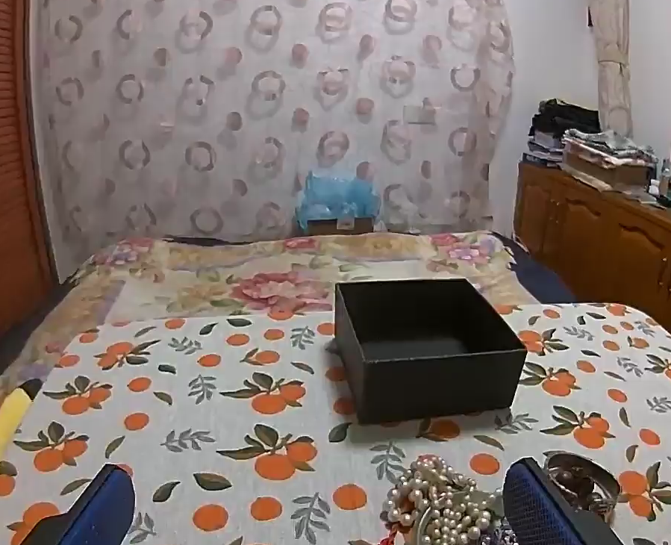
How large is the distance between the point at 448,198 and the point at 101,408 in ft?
7.04

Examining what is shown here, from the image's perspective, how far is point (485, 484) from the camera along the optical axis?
0.886 feet

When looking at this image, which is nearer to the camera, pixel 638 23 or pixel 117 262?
pixel 117 262

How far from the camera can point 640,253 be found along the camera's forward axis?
57.08 inches

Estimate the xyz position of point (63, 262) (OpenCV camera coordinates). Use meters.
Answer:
(-1.419, -0.095, 2.109)

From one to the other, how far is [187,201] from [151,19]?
0.93 metres

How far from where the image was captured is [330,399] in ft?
1.16

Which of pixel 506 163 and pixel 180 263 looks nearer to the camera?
pixel 180 263

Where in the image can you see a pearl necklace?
(439, 505)

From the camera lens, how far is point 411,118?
214.9cm

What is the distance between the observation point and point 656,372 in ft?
1.26

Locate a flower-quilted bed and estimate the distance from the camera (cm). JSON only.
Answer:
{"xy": [290, 270], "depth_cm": 137.8}

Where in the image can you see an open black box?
(428, 349)

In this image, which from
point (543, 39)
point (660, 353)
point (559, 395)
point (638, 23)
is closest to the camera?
point (559, 395)

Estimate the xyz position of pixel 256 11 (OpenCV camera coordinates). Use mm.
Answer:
(-349, -1227, 1870)

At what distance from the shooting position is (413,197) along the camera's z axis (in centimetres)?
226.9

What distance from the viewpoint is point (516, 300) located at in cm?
122.2

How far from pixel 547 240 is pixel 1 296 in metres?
2.23

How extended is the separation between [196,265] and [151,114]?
1014 millimetres

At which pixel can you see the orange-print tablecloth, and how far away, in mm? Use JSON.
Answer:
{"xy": [247, 500], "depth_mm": 255}

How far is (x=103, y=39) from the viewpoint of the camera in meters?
1.77
